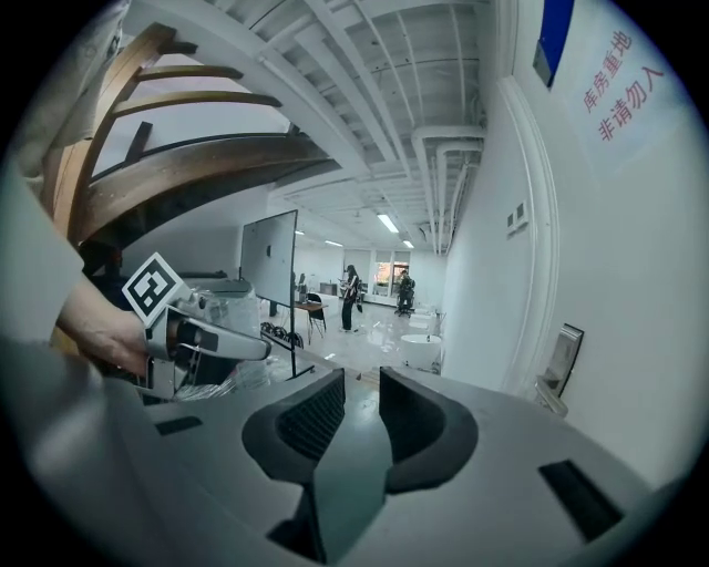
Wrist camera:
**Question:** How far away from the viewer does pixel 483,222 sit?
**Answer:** 104 centimeters

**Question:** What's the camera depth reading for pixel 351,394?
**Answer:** 156 centimeters

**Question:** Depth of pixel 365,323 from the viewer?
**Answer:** 445 centimeters

